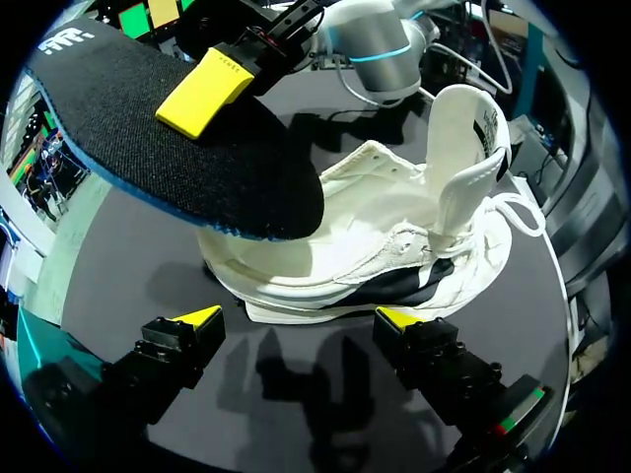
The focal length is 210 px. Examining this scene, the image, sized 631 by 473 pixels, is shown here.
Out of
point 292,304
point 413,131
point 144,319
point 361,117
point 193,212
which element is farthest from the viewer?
point 361,117

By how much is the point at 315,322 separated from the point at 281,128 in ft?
0.505

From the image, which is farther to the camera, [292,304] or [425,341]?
[292,304]

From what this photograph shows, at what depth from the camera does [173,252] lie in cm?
23.5

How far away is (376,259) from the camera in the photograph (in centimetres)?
9.4

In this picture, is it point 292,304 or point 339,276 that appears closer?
point 339,276

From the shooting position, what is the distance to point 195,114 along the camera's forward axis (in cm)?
6.2

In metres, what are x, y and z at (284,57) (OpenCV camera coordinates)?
(-0.016, -0.120, 0.102)

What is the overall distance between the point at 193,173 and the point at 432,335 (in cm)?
10.7

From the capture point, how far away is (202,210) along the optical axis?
0.208 ft

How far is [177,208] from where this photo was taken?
0.186ft

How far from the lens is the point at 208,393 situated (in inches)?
5.56

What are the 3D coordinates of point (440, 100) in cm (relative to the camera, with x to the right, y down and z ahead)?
(6.5, -6.7, 7.1)

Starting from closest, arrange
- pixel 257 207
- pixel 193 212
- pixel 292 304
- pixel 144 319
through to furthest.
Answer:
pixel 193 212 < pixel 257 207 < pixel 292 304 < pixel 144 319

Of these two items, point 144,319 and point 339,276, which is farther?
point 144,319

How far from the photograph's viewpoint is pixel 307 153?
314 mm

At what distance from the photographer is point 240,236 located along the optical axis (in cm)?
7.5

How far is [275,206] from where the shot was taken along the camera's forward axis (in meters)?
0.089

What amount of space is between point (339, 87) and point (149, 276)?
0.660 m

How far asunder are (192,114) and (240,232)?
0.051 metres

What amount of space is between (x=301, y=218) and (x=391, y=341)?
7.4 centimetres

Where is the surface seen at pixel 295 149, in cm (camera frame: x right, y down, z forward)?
(-0.7, -4.8, 11.0)

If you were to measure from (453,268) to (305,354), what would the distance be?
140 millimetres
